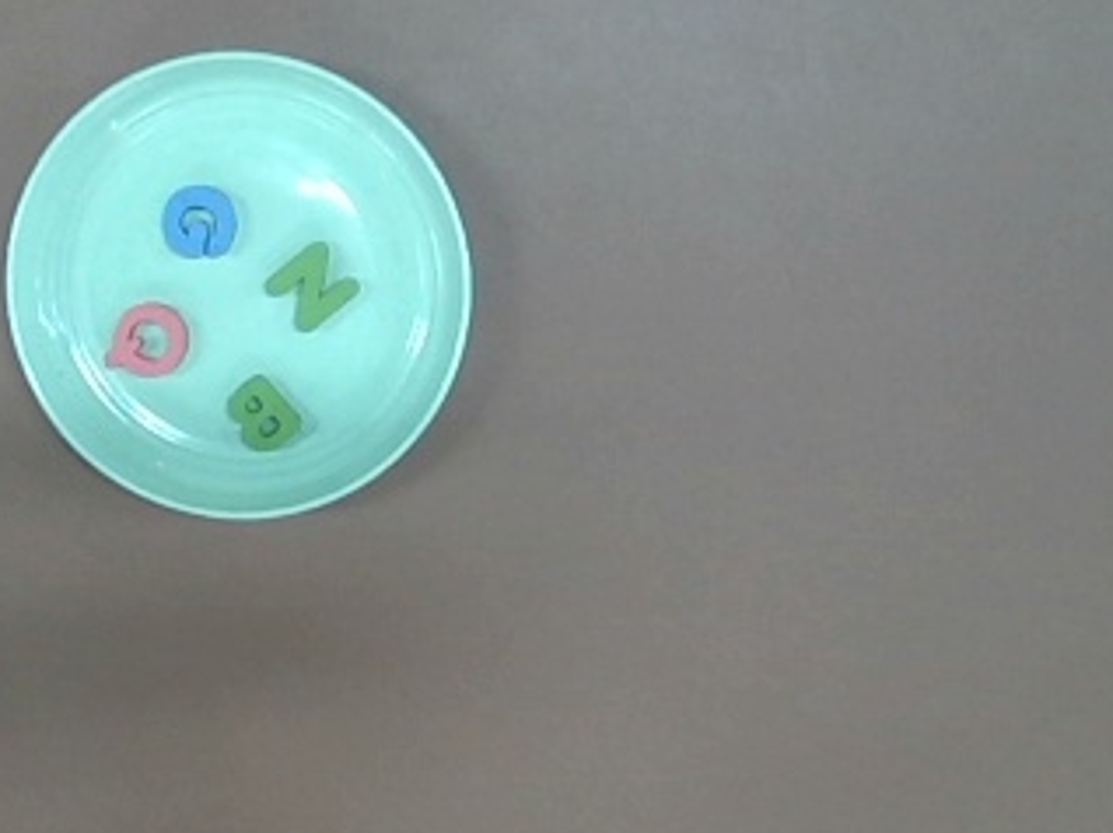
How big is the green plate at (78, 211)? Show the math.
Actual size ≈ 19.8 cm
Edge pixels: (238, 54), (238, 519)
Apparent size = 519 - 54 = 465 px
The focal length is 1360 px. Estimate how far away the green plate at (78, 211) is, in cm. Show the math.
Distance = focal length * actual size / apparent size = 1360 * 19.8 / 465 = 57.9 cm
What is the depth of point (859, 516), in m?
0.614
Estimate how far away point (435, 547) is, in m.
0.620
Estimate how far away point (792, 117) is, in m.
0.583
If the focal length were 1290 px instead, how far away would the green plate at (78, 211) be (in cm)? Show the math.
Distance = focal length * actual size / apparent size = 1290 * 19.8 / 465 = 54.9 cm
